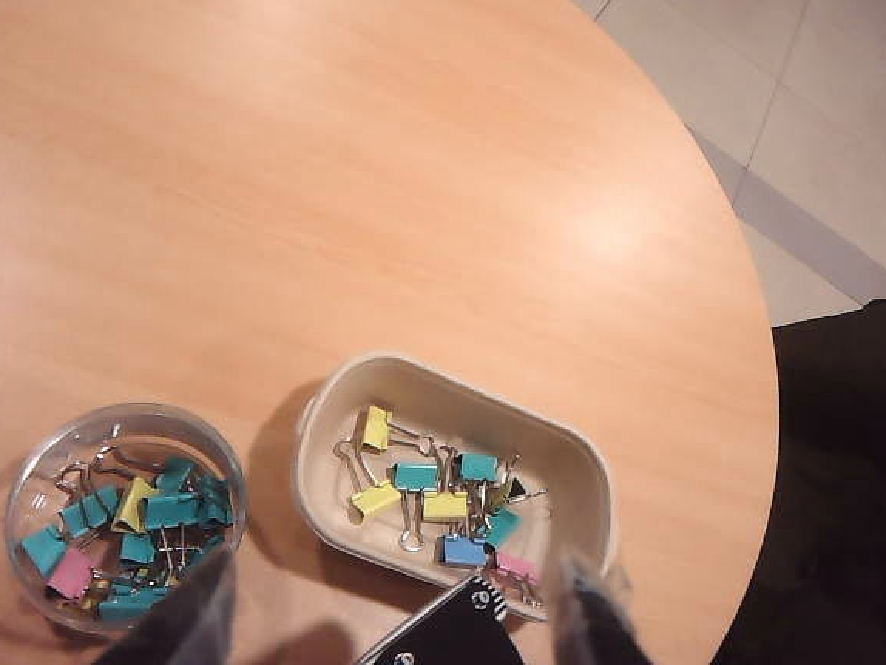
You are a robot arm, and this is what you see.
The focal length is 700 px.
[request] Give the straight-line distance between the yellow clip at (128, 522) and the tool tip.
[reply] I'd put it at 0.293 m.
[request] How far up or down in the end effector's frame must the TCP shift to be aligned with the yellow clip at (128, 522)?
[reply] You'd move 0.179 m down.
